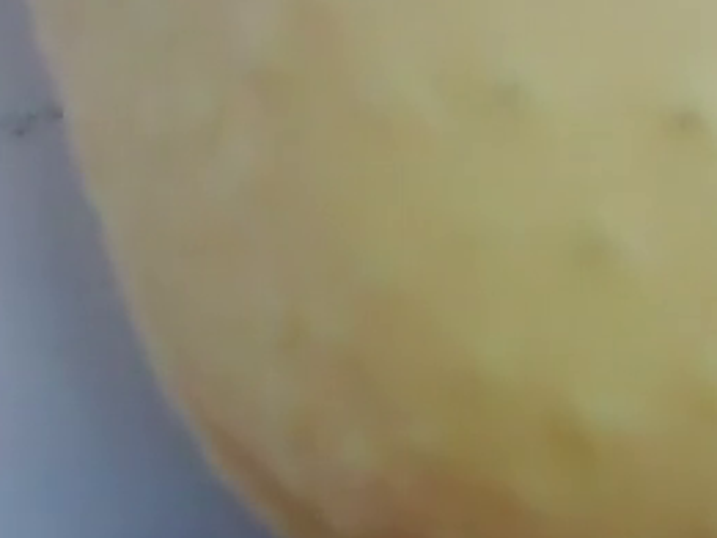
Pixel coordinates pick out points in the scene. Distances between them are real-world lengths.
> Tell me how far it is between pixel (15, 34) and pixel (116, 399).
It's about 3.3 centimetres.
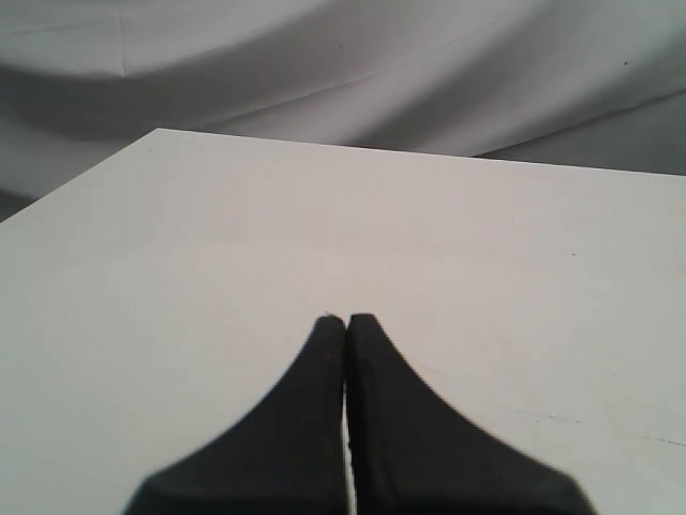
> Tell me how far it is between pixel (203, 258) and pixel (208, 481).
It's about 45.7 centimetres.
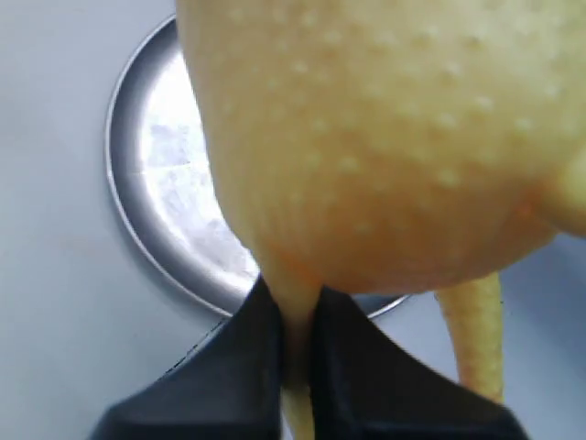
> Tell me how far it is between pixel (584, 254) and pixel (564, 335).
It's about 7.0 centimetres.
